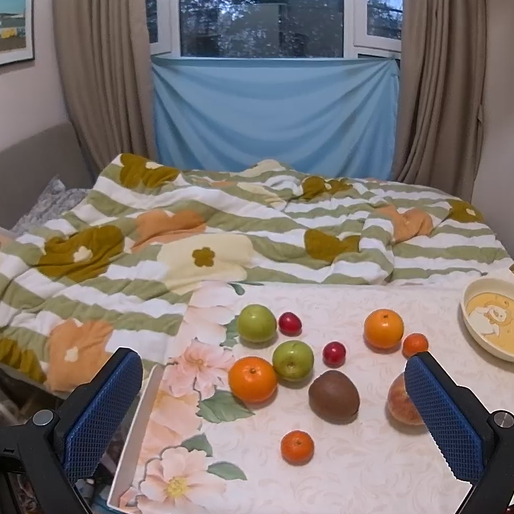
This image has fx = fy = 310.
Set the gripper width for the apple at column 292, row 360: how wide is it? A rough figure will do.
Approximately 2in
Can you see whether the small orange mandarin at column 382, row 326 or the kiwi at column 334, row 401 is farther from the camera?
The small orange mandarin
